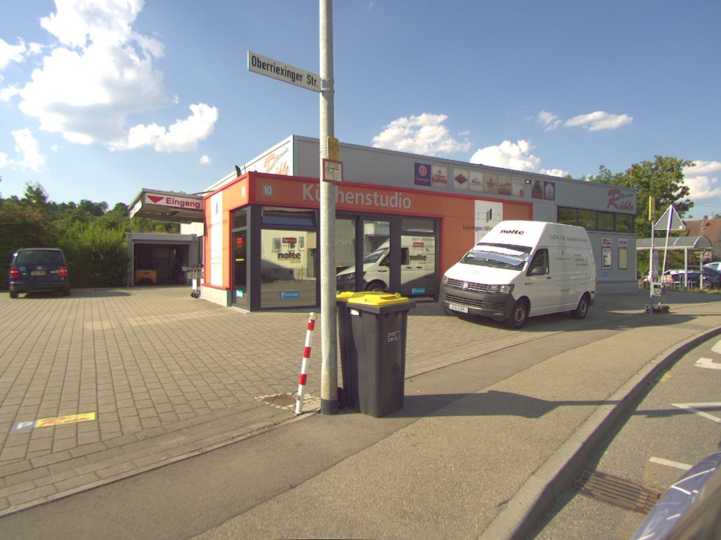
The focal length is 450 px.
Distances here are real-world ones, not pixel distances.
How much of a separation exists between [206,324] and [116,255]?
46.9 ft

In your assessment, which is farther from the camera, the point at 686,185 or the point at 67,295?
the point at 686,185

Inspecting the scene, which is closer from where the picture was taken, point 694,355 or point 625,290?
point 694,355

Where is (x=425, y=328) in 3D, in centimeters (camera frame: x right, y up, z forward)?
(129, -114, 914)

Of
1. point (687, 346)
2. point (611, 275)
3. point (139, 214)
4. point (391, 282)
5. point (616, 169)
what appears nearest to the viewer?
point (687, 346)

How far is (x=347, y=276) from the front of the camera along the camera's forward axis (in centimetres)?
1309

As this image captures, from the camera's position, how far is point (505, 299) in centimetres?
975

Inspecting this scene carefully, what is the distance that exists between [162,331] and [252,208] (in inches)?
146

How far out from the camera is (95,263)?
19.4 metres

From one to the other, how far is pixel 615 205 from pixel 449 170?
973cm

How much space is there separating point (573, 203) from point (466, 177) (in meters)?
6.02

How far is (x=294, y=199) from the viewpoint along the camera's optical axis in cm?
1075

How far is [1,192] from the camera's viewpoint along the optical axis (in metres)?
24.3

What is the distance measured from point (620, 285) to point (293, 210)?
53.9 feet

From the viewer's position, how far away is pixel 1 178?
24.5 metres

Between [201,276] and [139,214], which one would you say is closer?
[201,276]

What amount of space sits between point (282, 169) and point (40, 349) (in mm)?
8259

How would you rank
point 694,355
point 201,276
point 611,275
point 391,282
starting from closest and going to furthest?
point 694,355
point 391,282
point 201,276
point 611,275

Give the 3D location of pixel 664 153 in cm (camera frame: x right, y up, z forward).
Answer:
(3024, 1120, 4702)

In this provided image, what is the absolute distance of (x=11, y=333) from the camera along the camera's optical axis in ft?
23.6

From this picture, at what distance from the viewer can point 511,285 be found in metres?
9.92

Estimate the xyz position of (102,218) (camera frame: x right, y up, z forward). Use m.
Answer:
(-16.56, 3.22, 27.51)

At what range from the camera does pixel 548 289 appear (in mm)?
10768
